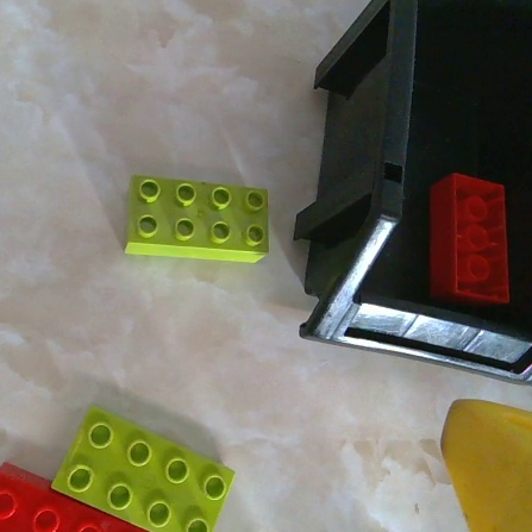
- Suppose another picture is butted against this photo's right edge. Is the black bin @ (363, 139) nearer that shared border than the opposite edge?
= yes
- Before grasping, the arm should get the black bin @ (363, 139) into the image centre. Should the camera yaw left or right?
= right
